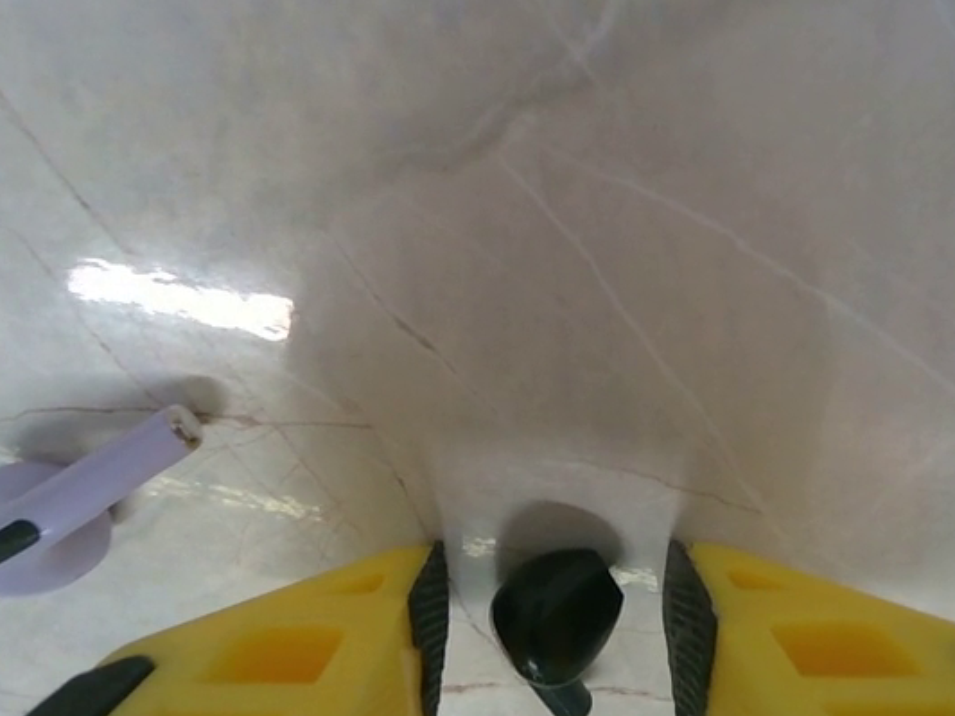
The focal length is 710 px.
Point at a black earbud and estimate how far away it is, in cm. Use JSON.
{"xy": [557, 607], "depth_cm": 8.6}
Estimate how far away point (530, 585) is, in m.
0.088
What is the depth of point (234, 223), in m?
0.069
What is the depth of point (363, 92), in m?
0.063
